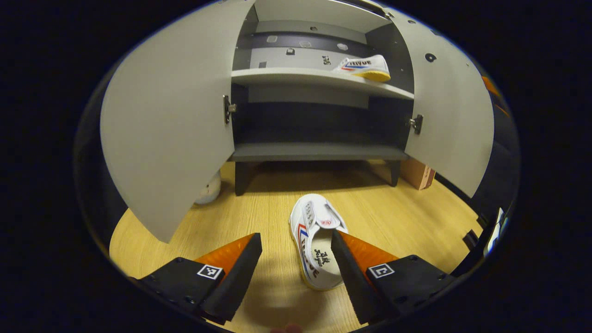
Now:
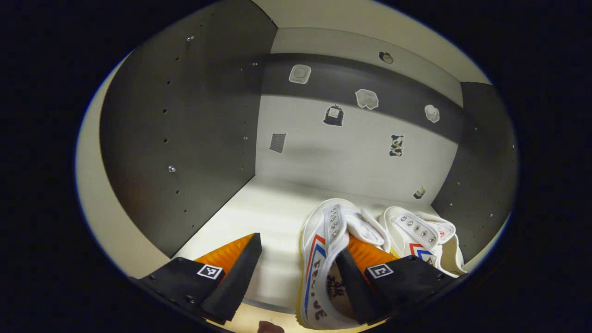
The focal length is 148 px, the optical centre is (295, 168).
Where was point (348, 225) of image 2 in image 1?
moved
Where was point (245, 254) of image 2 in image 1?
on the gripper
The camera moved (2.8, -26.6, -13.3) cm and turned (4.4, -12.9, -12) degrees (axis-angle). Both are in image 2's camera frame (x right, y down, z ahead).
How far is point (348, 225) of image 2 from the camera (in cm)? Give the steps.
In image 1: it moved, so can't triangulate
Depth by eye ≈ 12.9 cm
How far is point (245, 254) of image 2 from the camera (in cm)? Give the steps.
In image 1: it moves with the camera, so can't triangulate
Depth by eye ≈ 9.9 cm
